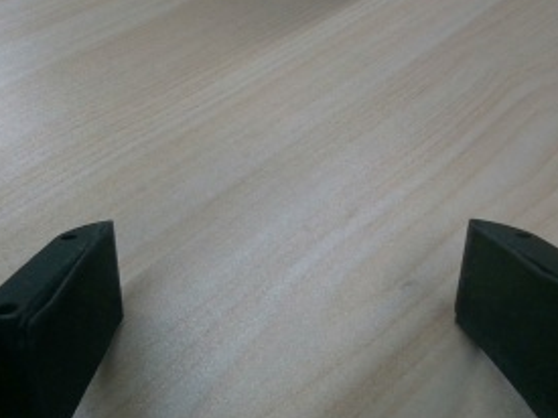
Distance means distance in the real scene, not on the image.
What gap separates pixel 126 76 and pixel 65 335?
0.10 metres

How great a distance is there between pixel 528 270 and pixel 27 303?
0.08 m

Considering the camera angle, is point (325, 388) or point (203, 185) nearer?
point (325, 388)

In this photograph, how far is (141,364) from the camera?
0.10m

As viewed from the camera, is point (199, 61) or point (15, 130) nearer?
point (15, 130)

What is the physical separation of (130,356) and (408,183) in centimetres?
8.7

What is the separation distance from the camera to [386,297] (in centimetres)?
10.9

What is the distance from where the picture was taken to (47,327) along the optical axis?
61 mm

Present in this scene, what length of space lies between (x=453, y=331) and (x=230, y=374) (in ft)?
0.18

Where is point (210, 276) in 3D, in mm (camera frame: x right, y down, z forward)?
(-17, 17, 108)

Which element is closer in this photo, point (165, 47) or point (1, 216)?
point (1, 216)

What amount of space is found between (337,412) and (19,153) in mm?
112

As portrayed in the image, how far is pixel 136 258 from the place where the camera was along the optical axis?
0.360ft

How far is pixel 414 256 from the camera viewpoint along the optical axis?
116mm

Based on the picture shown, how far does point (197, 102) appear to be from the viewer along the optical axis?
5.57 inches

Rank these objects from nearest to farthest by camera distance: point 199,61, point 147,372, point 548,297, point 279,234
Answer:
1. point 548,297
2. point 147,372
3. point 279,234
4. point 199,61

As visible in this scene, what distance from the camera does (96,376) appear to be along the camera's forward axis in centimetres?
9.4

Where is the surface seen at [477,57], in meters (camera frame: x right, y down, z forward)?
(0.071, -0.054, 0.162)

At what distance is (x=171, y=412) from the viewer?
91mm

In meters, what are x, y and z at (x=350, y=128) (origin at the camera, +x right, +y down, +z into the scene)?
(0.022, -0.025, 0.139)

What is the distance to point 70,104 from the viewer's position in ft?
0.45

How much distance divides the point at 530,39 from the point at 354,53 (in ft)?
0.23

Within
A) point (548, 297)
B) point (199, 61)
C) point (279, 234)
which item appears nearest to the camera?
point (548, 297)
